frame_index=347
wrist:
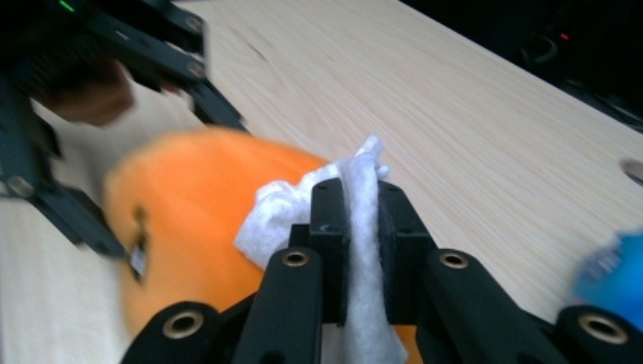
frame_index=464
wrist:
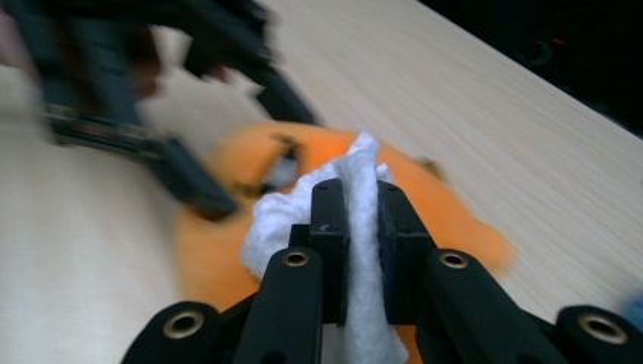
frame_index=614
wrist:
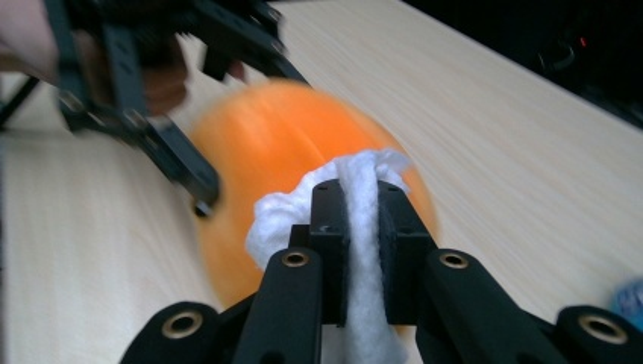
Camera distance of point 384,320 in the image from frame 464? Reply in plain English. Estimated at 8cm.
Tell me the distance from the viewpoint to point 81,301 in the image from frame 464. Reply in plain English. It's about 17cm away.
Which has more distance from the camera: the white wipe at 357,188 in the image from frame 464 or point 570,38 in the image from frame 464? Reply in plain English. Point 570,38 in the image from frame 464, I'd say.
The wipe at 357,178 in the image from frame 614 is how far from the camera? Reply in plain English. Roughly 10cm.
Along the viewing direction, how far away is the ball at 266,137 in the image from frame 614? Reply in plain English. 12cm from the camera.
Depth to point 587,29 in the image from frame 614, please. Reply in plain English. Roughly 153cm from the viewpoint.
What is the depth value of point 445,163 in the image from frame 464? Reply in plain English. It's roughly 29cm from the lens.
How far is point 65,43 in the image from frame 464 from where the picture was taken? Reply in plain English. About 13cm.
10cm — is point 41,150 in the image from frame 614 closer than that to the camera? No.
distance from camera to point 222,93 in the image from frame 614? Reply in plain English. Roughly 35cm from the viewpoint.
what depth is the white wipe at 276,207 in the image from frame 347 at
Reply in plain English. 9cm.
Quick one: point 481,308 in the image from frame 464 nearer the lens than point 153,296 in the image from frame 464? Yes.
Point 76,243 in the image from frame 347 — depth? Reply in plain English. That's 13cm.
